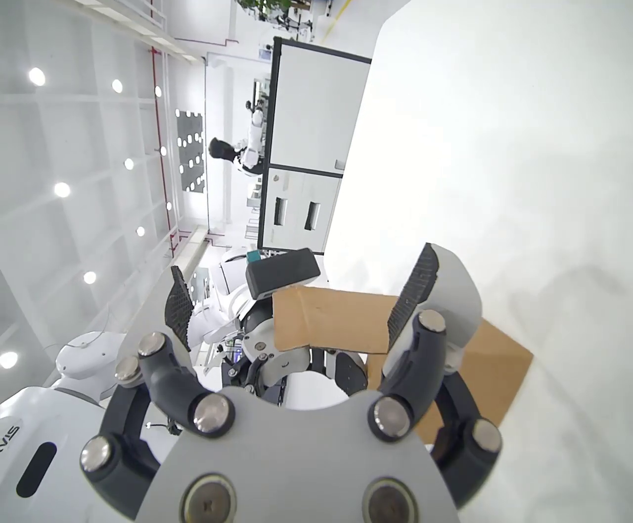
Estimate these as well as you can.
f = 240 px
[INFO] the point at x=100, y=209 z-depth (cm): 440
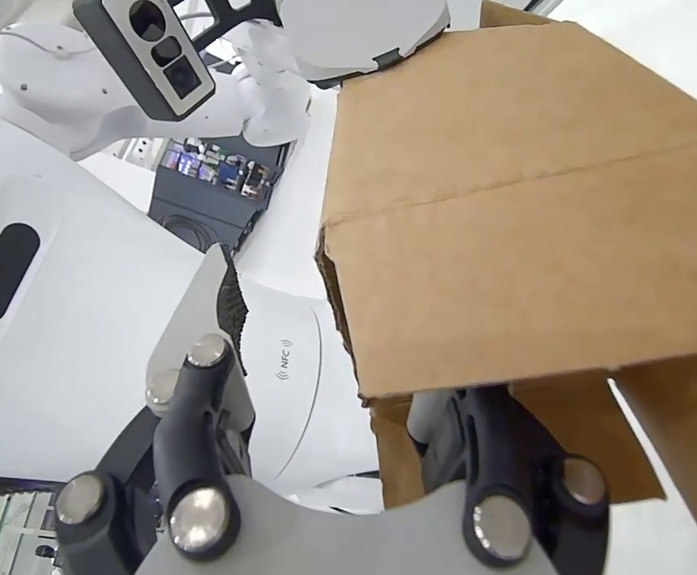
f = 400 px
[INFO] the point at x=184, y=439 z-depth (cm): 7
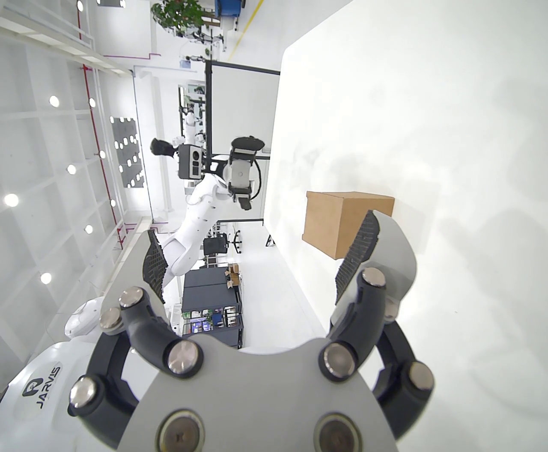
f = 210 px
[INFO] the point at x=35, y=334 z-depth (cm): 378
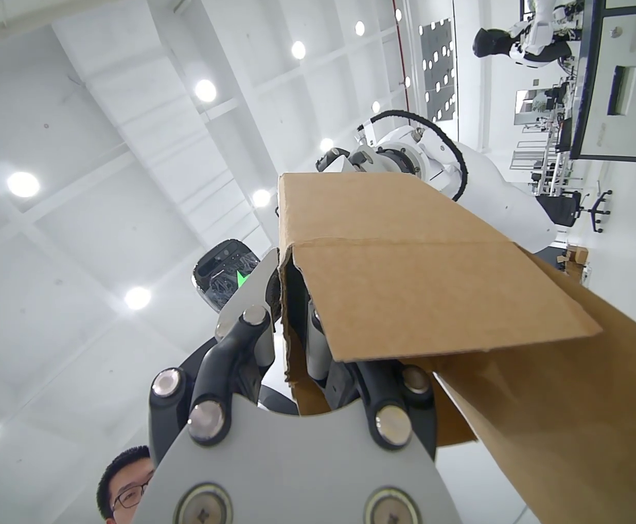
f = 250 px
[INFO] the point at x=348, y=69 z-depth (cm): 476
